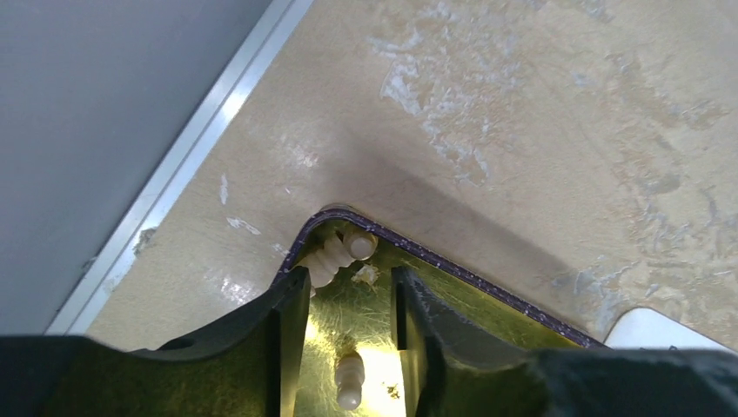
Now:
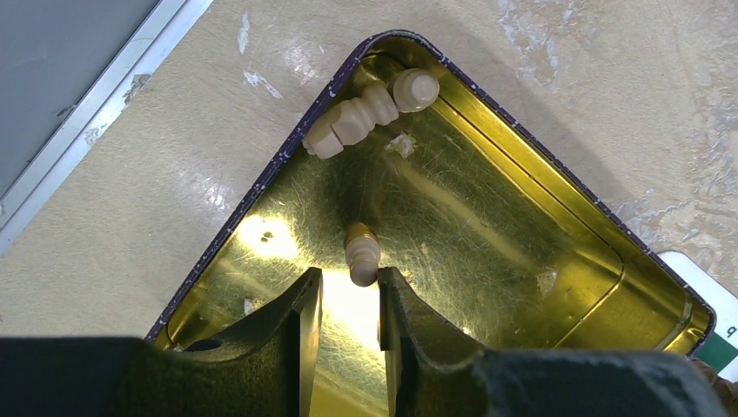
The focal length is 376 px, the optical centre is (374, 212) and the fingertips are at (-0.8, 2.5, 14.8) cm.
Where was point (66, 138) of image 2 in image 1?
[89, 287]
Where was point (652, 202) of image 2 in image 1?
[606, 266]
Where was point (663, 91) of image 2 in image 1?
[585, 172]
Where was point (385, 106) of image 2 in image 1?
[342, 253]
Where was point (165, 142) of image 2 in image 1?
[168, 285]
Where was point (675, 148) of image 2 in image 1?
[611, 216]
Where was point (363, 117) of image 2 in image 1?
[326, 267]
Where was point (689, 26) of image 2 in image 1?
[590, 119]
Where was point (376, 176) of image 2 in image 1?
[349, 304]
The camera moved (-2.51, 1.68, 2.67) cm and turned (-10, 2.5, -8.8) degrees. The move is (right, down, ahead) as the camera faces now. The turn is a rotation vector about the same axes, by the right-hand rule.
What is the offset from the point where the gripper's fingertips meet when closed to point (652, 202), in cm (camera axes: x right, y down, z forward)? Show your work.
In image 1: (606, 266)
Lens distortion: small
With the camera's turn undone = (606, 266) rotated by (10, -2.5, 8.8) degrees = (575, 232)
Disparity in x = 575 - 652 = -77 px
Pixels from centre = 575 - 374 = 201 px
Depth = (focal length · move right - pixels from centre · move ahead) / disparity = (376 · (-2.51) - 201 · 2.67) / (-77) = (-943.76 - 536.67) / (-77) = -1480.43 / (-77) = 19.2 cm
Right of the camera ≈ 14.4 cm
Down from the camera ≈ -0.5 cm
Offset = (right, down, depth) - fingertips = (14.4, -0.5, 19.2) - (-0.8, 2.5, 14.8) = (15.2, -3.0, 4.4) cm
Would the fingertips close on that exact spot? no
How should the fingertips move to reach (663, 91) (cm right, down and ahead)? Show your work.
In image 1: (585, 172)
Lens distortion: small
With the camera's turn undone = (585, 172) rotated by (10, -2.5, 8.8) degrees = (578, 138)
Disparity in x = 578 - 663 = -85 px
Pixels from centre = 578 - 374 = 204 px
Depth = (focal length · move right - pixels from centre · move ahead) / disparity = (376 · (-2.51) - 204 · 2.67) / (-85) = (-943.76 - 544.68) / (-85) = -1488.44 / (-85) = 17.5 cm
Right of the camera ≈ 13.7 cm
Down from the camera ≈ -5.7 cm
Offset = (right, down, depth) - fingertips = (13.7, -5.7, 17.5) - (-0.8, 2.5, 14.8) = (14.5, -8.2, 2.7) cm
Would the fingertips close on that exact spot? no
